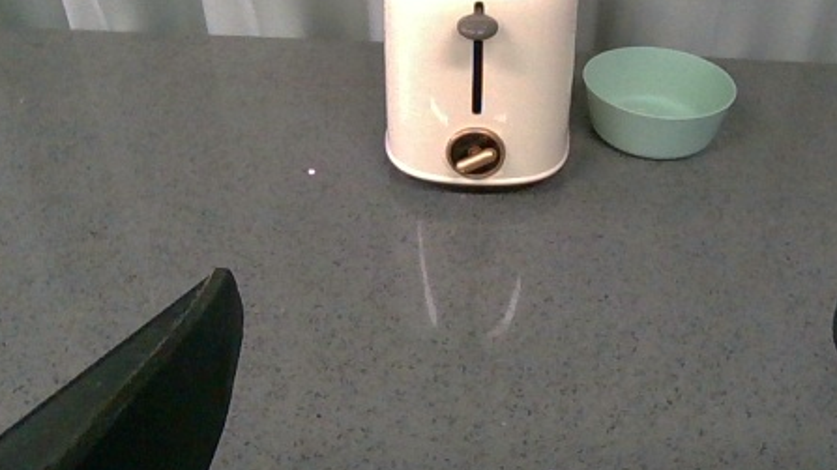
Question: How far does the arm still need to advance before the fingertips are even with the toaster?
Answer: Estimated 345 mm.

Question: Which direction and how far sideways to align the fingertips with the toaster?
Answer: Maybe 2 mm to the left.

